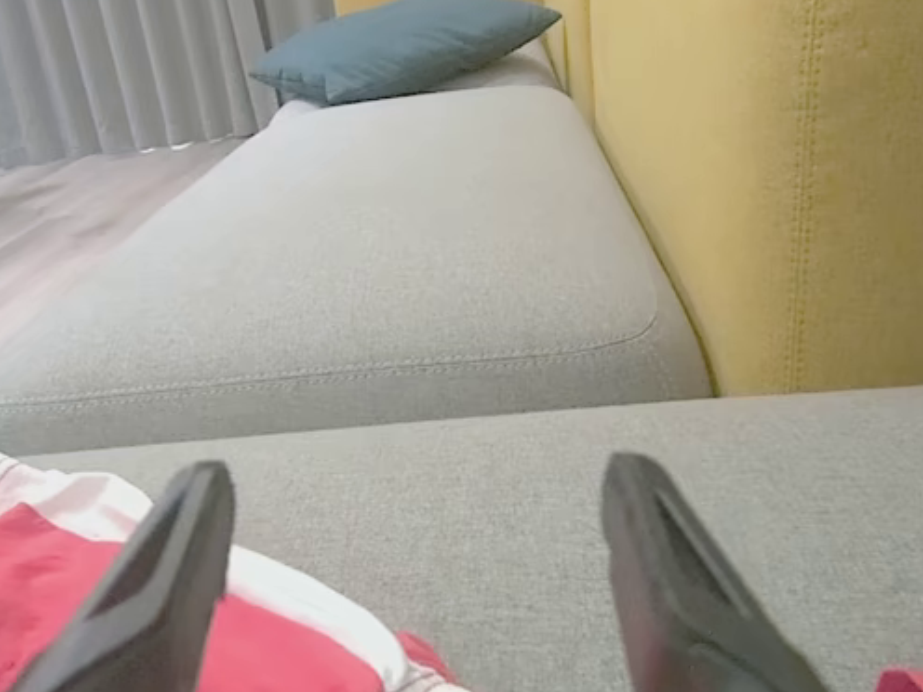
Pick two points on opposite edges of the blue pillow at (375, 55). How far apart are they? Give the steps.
Real size ≈ 54.1 cm
Edges: (269, 87), (540, 6)
Apparent size = √((540 − 269)² + (87 − 6)²) = 283 px
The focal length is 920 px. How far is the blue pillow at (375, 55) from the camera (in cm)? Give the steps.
Depth = focal length × real size ÷ apparent size = 920 × 54.1 ÷ 283 = 175.9 cm
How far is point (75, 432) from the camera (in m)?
0.651
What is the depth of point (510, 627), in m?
0.289
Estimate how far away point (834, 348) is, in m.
0.534
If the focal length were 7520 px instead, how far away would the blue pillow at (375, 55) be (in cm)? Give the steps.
Depth = focal length × real size ÷ apparent size = 7520 × 54.1 ÷ 283 = 1437.6 cm
